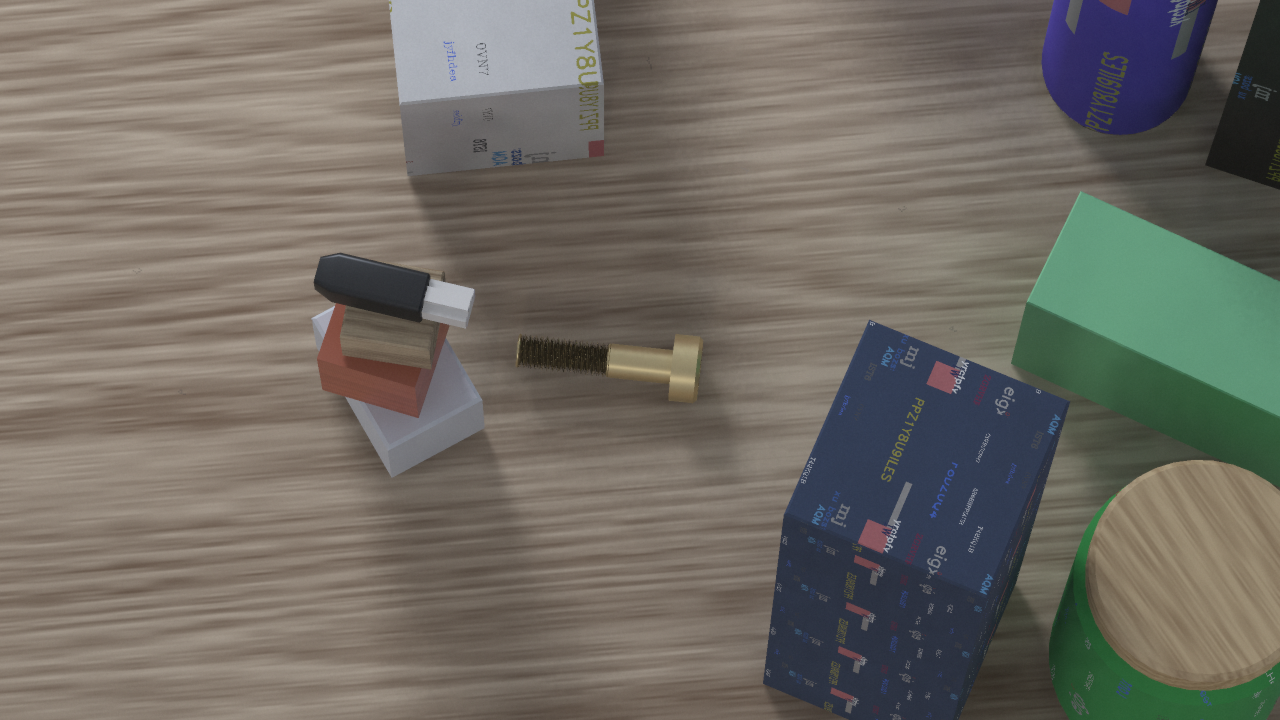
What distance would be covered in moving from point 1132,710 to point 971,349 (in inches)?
6.56

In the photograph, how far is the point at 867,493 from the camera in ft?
4.79

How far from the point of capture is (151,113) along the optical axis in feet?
5.63

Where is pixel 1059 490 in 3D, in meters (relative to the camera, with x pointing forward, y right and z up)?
(1.676, 0.142, -0.044)

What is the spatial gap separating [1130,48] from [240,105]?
312 mm

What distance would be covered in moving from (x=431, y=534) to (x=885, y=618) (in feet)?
0.69

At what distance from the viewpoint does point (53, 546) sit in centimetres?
166.7

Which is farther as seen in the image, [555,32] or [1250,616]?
[555,32]

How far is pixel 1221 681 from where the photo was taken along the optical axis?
1.54 m

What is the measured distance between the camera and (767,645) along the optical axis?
1.66 meters

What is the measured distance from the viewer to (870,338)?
4.844 ft

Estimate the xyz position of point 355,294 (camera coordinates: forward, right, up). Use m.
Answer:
(1.589, -0.091, 0.021)

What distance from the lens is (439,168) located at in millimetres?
1705

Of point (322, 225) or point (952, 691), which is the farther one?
point (322, 225)

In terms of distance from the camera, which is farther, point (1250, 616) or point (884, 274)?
point (884, 274)

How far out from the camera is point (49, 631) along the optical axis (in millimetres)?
1658

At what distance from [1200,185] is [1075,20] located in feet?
0.33
